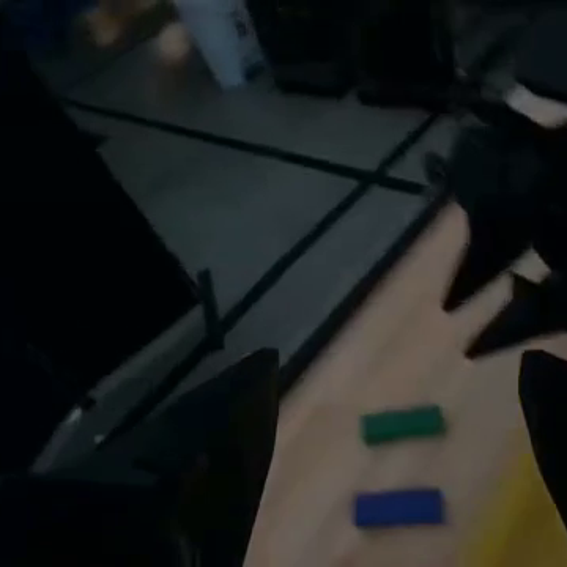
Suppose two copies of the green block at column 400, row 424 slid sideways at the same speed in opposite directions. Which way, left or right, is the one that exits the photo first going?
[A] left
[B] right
[B] right
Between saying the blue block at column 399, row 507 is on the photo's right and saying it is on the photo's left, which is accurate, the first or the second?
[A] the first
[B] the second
[A] the first
